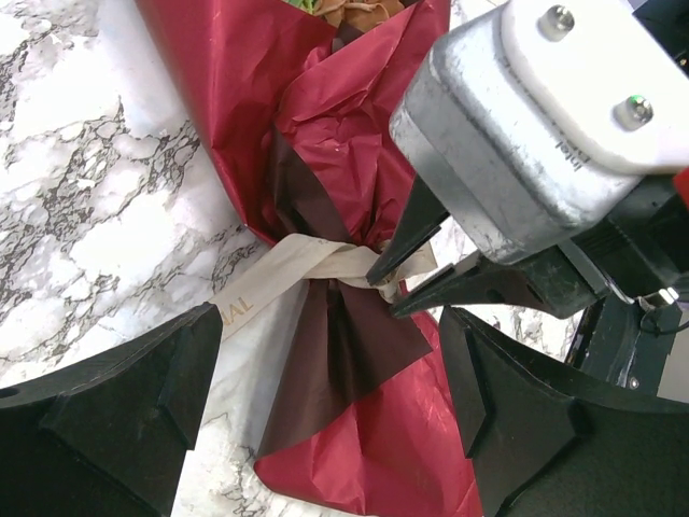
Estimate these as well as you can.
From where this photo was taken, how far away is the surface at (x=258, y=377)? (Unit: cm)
roughly 27.2 centimeters
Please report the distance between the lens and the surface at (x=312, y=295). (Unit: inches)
roughly 10.3 inches
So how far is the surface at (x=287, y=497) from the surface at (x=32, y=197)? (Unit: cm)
roughly 23.1 centimeters
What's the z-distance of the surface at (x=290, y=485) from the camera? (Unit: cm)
roughly 25.5 centimeters
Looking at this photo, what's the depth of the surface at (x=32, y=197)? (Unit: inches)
roughly 9.0 inches
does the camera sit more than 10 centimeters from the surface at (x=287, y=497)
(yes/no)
yes
